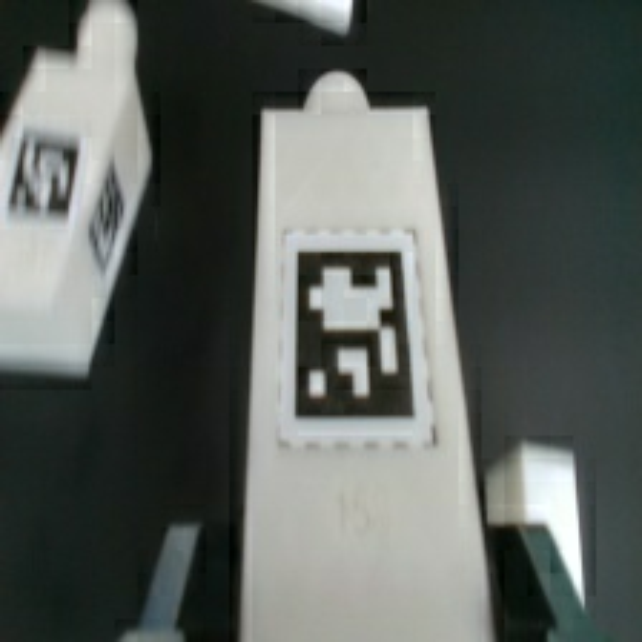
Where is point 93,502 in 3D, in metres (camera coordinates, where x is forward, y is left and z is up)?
(0.169, 0.086, -0.039)

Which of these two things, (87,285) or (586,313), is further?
(586,313)

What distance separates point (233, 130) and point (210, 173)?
0.018m

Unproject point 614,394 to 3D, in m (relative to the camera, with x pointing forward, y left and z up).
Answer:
(0.213, -0.136, -0.021)

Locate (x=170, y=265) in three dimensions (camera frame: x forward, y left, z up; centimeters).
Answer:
(19.6, 6.7, 1.2)

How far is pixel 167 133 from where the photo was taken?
21.2cm

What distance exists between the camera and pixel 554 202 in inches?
9.25

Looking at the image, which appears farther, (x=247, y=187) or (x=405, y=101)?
(x=405, y=101)

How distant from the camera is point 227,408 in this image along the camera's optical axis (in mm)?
185

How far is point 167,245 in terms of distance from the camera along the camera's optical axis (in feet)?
0.650

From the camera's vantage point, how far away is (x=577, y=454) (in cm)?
20.2

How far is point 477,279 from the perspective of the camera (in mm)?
217

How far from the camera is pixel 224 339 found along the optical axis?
0.628 ft

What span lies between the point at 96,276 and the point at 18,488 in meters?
0.051

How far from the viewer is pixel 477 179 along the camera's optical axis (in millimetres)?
231

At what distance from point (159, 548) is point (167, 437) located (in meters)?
0.024

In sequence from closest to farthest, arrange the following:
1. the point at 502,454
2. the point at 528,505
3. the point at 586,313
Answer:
the point at 528,505 < the point at 502,454 < the point at 586,313

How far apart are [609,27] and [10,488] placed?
0.334m

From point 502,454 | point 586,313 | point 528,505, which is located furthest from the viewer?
point 586,313

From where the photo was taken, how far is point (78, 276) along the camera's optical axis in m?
0.164

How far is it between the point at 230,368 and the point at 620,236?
201 mm

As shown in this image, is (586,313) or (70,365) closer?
(70,365)
